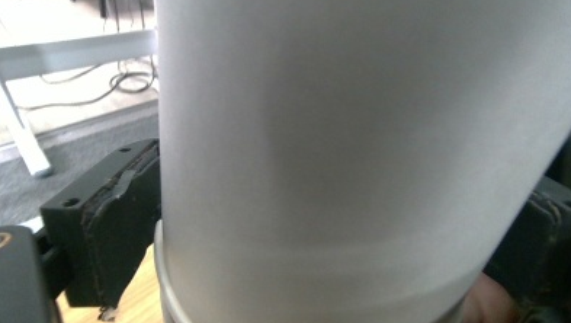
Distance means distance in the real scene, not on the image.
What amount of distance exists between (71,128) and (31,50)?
379 mm

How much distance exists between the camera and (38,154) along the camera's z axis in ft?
4.308

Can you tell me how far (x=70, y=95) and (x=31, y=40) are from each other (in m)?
0.373

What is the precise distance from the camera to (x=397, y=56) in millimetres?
38

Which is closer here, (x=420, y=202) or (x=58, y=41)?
(x=420, y=202)

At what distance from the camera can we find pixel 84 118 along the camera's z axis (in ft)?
5.305

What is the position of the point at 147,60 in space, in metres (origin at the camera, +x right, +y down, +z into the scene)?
(-0.970, -0.711, 2.196)

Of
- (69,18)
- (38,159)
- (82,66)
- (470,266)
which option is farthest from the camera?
(69,18)

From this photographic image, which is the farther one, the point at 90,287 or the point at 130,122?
the point at 130,122

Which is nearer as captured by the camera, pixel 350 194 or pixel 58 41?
pixel 350 194

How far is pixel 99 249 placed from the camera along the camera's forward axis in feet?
0.221

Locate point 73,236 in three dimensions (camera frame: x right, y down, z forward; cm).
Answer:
(-4.4, 1.6, 6.5)

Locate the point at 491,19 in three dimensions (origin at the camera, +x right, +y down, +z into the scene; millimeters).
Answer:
(24, -17, 37)

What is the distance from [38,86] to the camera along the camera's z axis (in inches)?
69.88

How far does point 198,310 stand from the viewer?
0.070 m

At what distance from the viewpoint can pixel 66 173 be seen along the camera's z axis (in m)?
1.306

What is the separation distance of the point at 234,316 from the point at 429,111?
0.053 m

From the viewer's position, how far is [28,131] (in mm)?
1413

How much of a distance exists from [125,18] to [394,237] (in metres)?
3.236

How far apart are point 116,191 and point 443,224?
6.8cm

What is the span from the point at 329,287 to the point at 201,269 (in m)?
0.026

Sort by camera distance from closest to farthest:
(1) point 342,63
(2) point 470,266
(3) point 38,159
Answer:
(1) point 342,63
(2) point 470,266
(3) point 38,159

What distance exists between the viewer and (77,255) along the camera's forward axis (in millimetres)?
66
